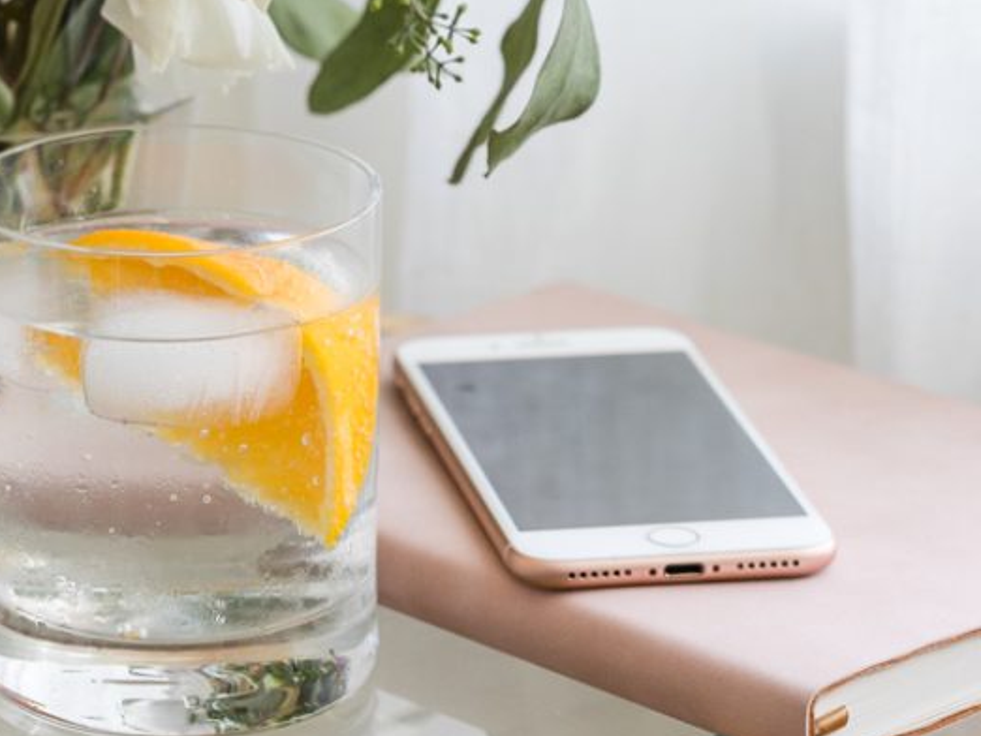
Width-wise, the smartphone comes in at 5.9 cm.
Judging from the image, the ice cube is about 4.1 cm long.
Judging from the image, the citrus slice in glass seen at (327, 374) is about 6.9 cm long.
